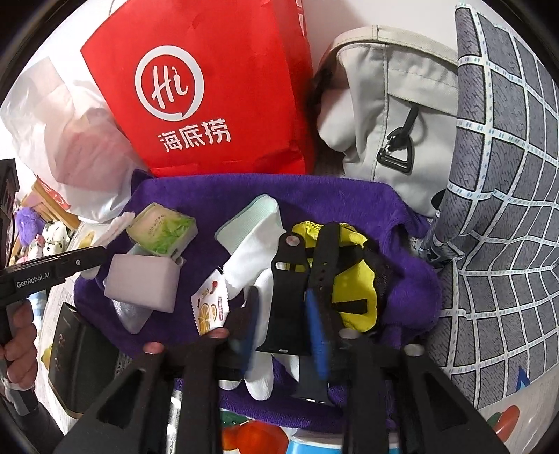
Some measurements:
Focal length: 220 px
The real-world distance between the red paper bag near (216, 87) and the black watch strap near (289, 279) is approximately 16.7 cm.
The real-world distance between the lilac sponge block near (140, 282) and the fruit-print sachet near (209, 307) is approximately 8.1 cm.
The real-world distance between the white glove near (251, 258) and the surface at (422, 290) is approximately 12.2 cm.
The real-world distance between the grey backpack near (394, 115) and the green tissue pack near (164, 230) is approximately 24.7 cm.
The real-world distance between the surface at (139, 370) and the surface at (289, 310) is approximately 9.6 cm.
The real-world distance between the surface at (276, 392) and the surface at (252, 311) is approximately 8.4 cm.
